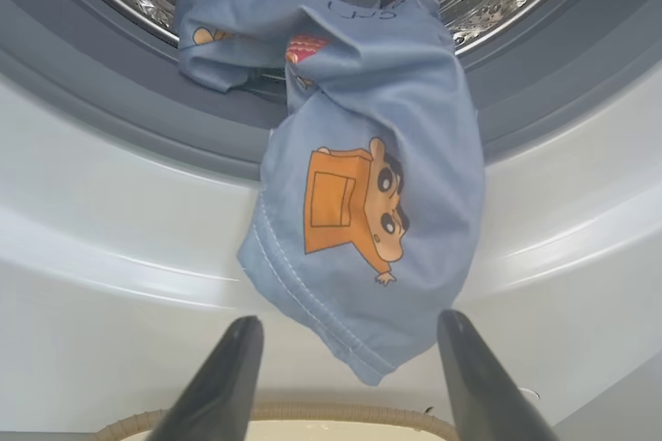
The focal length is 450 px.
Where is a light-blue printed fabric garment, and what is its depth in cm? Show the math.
Location: (309, 4)
Opposite edges: (261, 175), (474, 110)
Size in the image = sqrt((474 - 261)^2 + (175 - 110)^2) = 223 px
True size ≈ 8.4 cm
Distance = focal length * true size / size in the image = 450 * 8.4 / 223 = 17.0 cm
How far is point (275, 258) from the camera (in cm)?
16.8
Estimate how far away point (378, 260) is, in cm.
16.3
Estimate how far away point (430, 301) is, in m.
0.17
